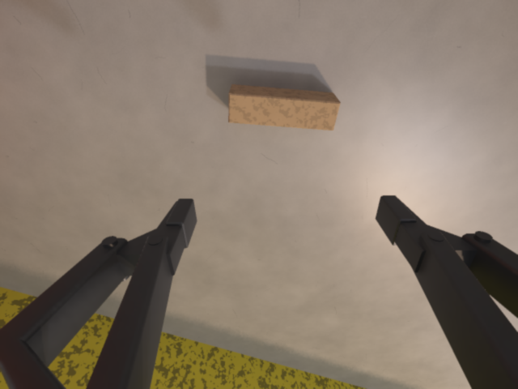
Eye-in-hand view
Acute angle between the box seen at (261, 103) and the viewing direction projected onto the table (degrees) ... 86
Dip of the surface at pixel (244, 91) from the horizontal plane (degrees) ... 89
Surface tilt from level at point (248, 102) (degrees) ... 0
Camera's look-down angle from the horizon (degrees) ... 53
